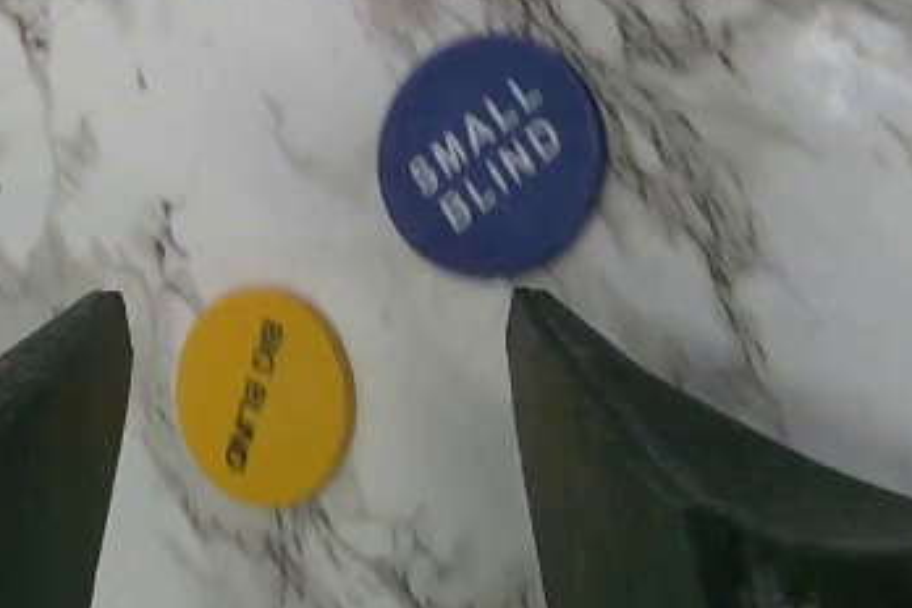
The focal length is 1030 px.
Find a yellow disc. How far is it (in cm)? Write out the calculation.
Location: (263, 362)
Opposite edges: (266, 289), (266, 504)
Size in the image = 504 − 289 = 215 px
Real size ≈ 4.6 cm
Distance = focal length × real size ÷ size in the image = 1030 × 4.6 ÷ 215 = 22.0 cm
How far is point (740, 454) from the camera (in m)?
0.086
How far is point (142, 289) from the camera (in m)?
0.251
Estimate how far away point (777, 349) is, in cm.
17.0
